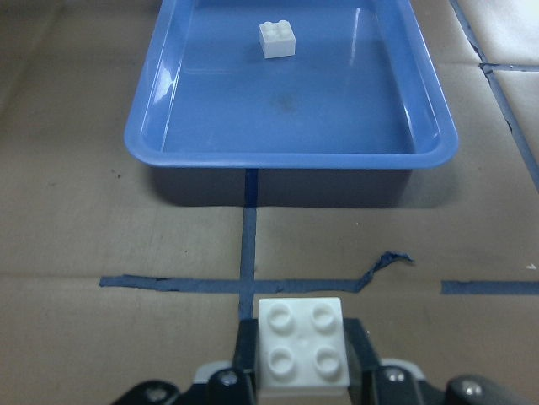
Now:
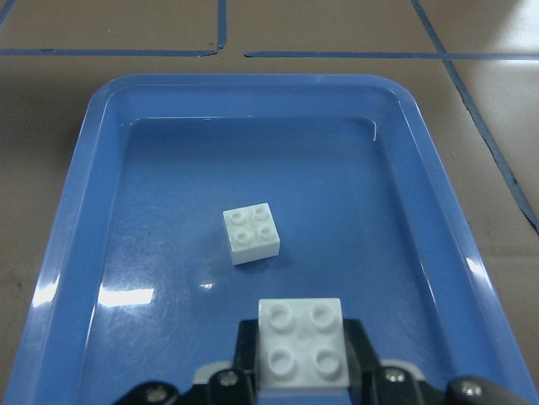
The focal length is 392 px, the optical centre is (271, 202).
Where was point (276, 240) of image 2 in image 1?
[293, 39]
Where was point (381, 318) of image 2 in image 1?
[357, 85]
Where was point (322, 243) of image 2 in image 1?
[324, 51]
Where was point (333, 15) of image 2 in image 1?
out of view
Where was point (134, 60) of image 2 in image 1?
out of view
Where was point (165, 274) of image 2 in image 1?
[222, 61]
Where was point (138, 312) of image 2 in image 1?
[205, 76]
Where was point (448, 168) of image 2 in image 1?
[420, 17]
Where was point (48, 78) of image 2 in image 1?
out of view
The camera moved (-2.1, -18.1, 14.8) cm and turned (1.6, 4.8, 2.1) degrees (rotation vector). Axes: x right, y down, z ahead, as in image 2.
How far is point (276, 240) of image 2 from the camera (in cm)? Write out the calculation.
Same point in image 1: (293, 39)
Lens distortion: small
With the camera's turn undone = (293, 39) rotated by (-1.6, -4.8, -2.1) degrees = (254, 52)
Shift in y = 52 - 240 = -188 px
Pixels from centre = 52 - 202 = -150 px
Depth = (focal length * move down - pixels from centre * move ahead) / shift = (392 * (-18.1) - (-150) * 14.8) / (-188) = (-7095.2 - (-2220)) / (-188) = -4875.2 / (-188) = 25.9 cm
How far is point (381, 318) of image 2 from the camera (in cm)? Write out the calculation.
Same point in image 1: (357, 85)
Lens distortion: small
With the camera's turn undone = (357, 85) rotated by (-1.6, -4.8, -2.1) degrees = (319, 96)
Shift in y = 96 - 318 = -222 px
Pixels from centre = 96 - 202 = -106 px
Depth = (focal length * move down - pixels from centre * move ahead) / shift = (392 * (-18.1) - (-106) * 14.8) / (-222) = (-7095.2 - (-1568.8)) / (-222) = -5526.4 / (-222) = 24.9 cm
